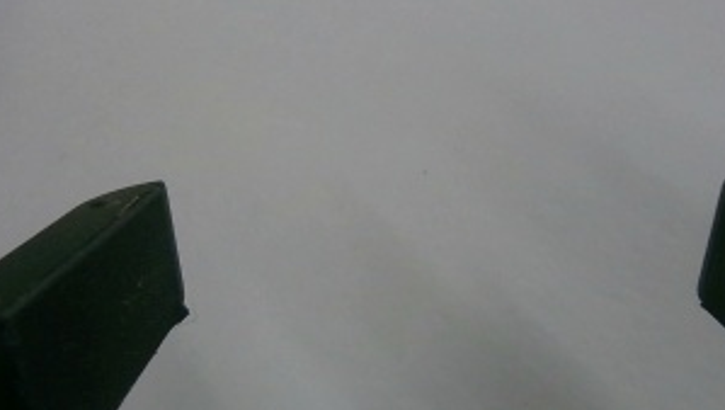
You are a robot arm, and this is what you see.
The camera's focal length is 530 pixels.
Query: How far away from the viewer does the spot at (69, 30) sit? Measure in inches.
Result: 9.3 in
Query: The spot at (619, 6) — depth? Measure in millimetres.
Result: 200 mm
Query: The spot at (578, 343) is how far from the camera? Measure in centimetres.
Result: 13.7 cm
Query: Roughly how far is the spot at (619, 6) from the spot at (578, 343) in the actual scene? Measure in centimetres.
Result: 13.8 cm
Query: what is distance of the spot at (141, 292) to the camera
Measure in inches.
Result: 3.1 in
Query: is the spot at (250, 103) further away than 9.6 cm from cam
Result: Yep
